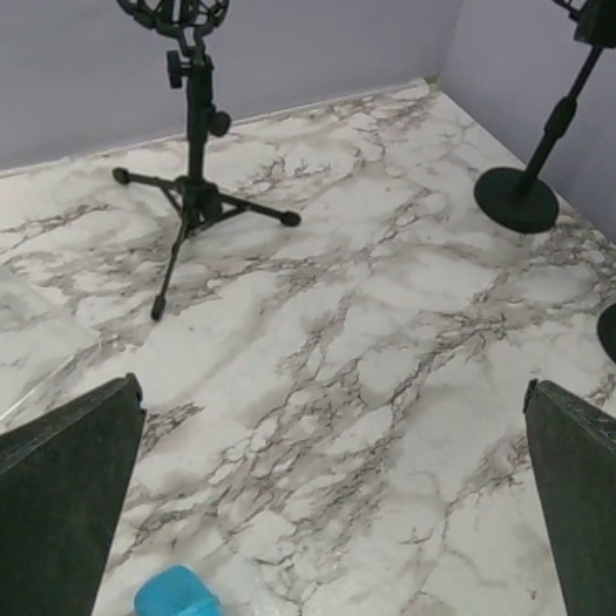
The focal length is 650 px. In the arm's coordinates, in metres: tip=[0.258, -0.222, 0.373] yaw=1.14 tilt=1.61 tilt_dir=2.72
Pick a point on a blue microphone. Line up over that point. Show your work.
Blue microphone: pixel (180, 615)
Where the gripper would land: below the image
Gap right in the image ≈ -0.031 m
Gap up in the image ≈ 0.042 m
Image right, in the arm's axes = (cos(yaw), sin(yaw)) = (cos(1.14), sin(1.14)) = (0.418, 0.909)
Image up, in the arm's axes = (-sin(yaw), cos(yaw)) = (-0.909, 0.418)
Move = gap right × image right + gap up × image up = -0.031 × (0.418, 0.909) + 0.042 × (-0.909, 0.418) = (-0.051, -0.011) m
Goal = tip + move = (0.258, -0.222) + (-0.051, -0.011) = (0.207, -0.233) m
Distance to move = √((-0.051)² + (-0.011)²) = 0.052 m
Lined up before moving (within 0.02 m)? 0.052 ≥ 0.02, so no
